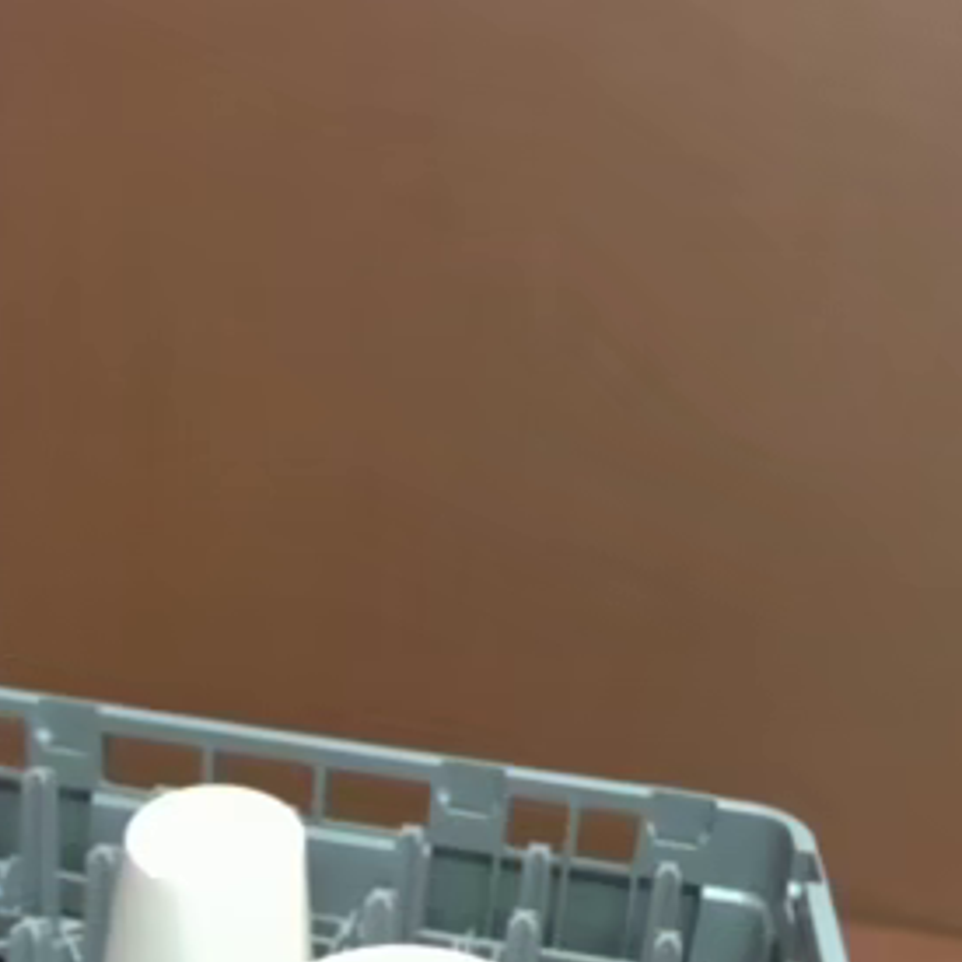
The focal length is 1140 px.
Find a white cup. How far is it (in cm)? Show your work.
Location: (208, 946)
Edge pixels: (111, 931), (305, 960)
Span in pixels = sqrt((305 - 111)^2 + (960 - 931)^2) = 196 px
Real span: about 6.2 cm
Depth = focal length * real span / span in pixels = 1140 * 6.2 / 196 = 36.1 cm
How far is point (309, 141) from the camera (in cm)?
58.1
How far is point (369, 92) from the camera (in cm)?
56.9
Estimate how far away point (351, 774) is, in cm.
53.7
